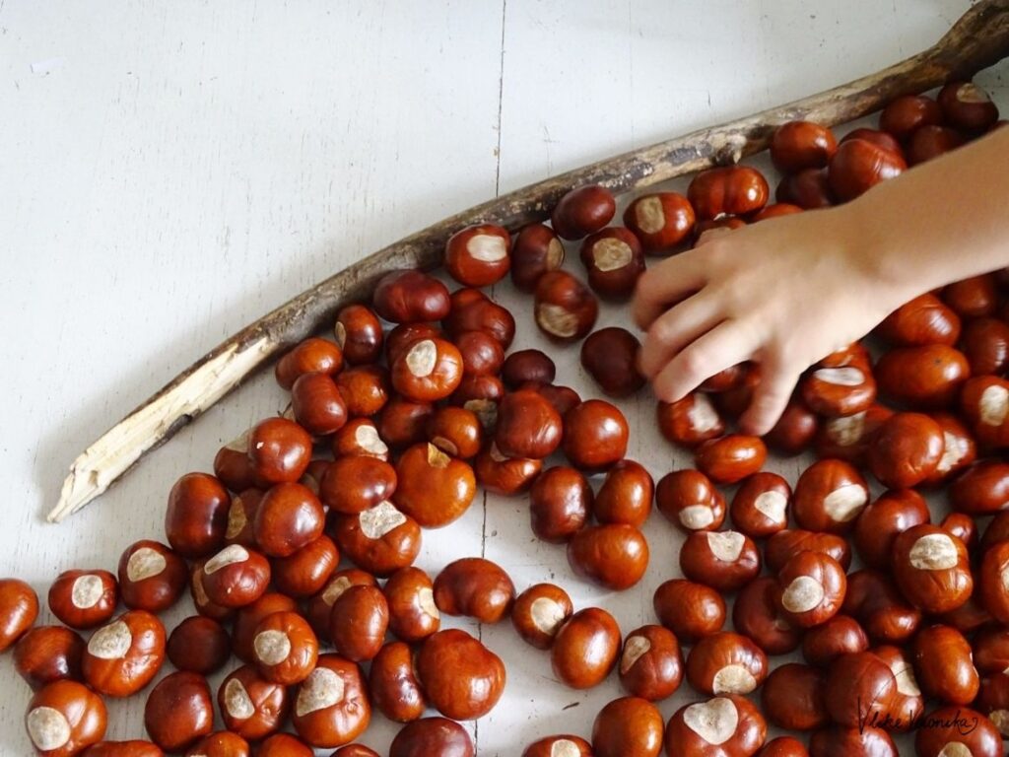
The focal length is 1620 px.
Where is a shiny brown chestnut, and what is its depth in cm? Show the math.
Location: (474, 589)
Edges: (434, 583), (513, 597)
Size in pixels = sqrt((513 - 434)**2 + (597 - 583)**2) = 80 px
Actual size ~ 2.9 cm
Depth = focal length * actual size / size in pixels = 1620 * 2.9 / 80 = 58.7 cm
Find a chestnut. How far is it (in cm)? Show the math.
Location: (331, 704)
Edges: (320, 746), (343, 658)
Size in pixels = sqrt((343 - 320)**2 + (746 - 658)**2) = 91 px
Actual size ~ 3.1 cm
Depth = focal length * actual size / size in pixels = 1620 * 3.1 / 91 = 55.2 cm
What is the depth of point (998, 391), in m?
0.577
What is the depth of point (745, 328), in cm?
54.8
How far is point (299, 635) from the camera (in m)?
0.554
